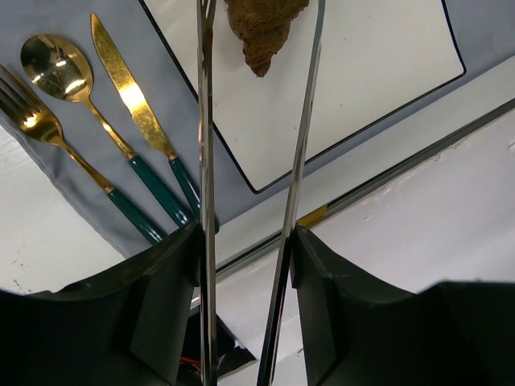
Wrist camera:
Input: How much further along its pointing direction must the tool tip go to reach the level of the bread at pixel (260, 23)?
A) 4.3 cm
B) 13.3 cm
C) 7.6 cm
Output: B) 13.3 cm
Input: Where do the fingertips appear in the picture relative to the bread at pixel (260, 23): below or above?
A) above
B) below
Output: B) below
